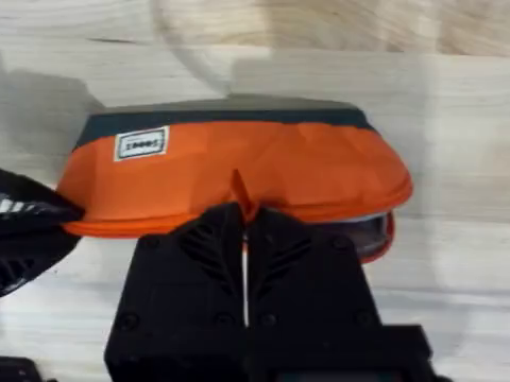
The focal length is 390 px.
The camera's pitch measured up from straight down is 34 degrees.
